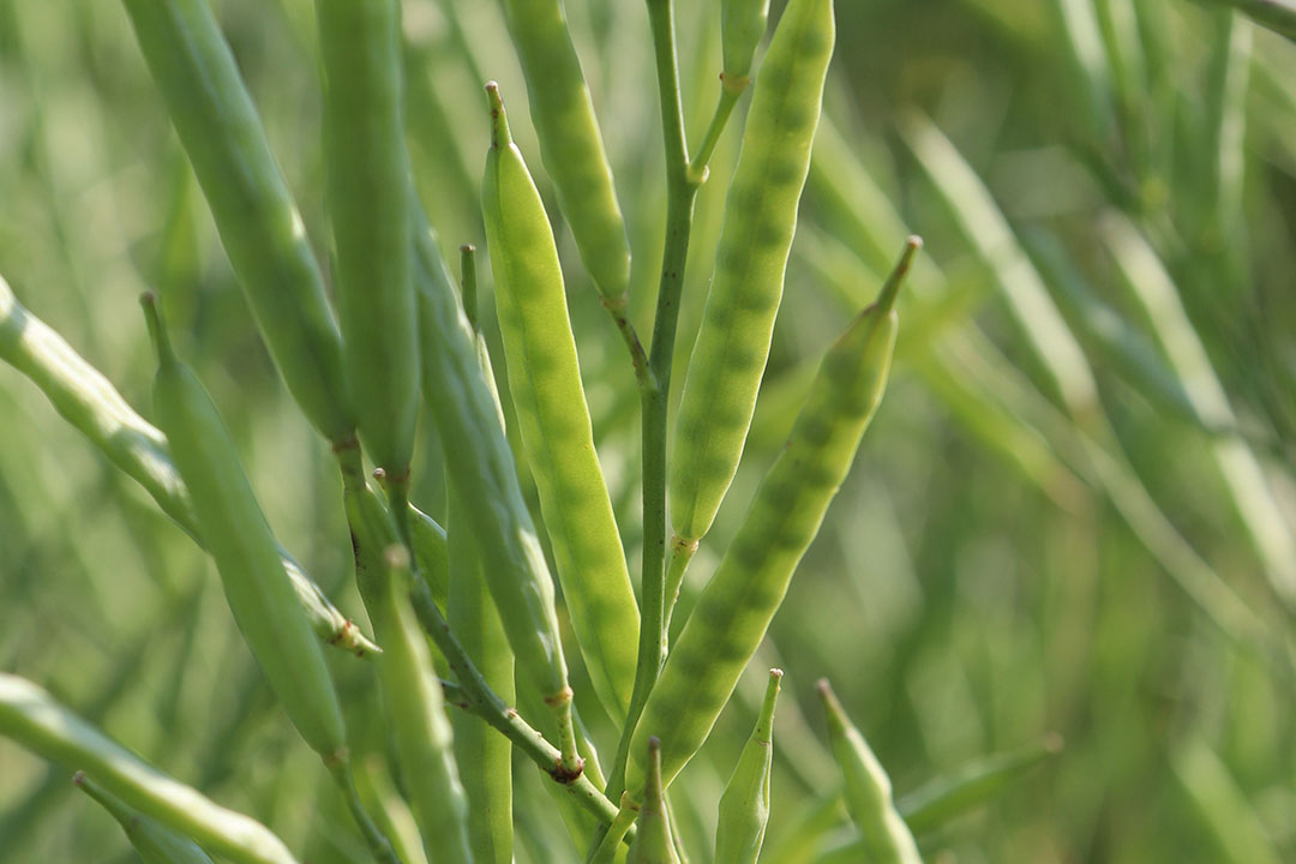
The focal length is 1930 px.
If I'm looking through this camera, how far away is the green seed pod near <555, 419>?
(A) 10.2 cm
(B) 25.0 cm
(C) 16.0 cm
(C) 16.0 cm
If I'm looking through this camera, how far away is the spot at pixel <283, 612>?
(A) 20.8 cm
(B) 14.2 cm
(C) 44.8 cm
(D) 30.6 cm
(B) 14.2 cm
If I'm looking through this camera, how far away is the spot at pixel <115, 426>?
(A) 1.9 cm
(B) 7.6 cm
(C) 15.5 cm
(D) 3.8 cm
(C) 15.5 cm
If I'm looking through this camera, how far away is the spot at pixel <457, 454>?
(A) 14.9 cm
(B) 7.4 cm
(A) 14.9 cm
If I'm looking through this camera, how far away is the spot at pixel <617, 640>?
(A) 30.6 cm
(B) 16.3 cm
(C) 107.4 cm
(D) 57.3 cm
(B) 16.3 cm
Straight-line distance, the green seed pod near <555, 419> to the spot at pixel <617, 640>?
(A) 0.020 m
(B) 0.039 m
(A) 0.020 m
